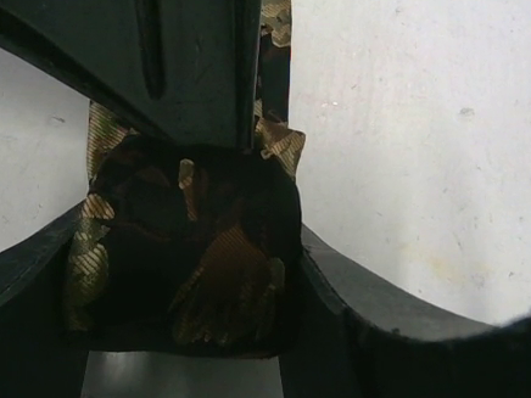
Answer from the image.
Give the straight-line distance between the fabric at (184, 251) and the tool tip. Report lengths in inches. 1.8 in
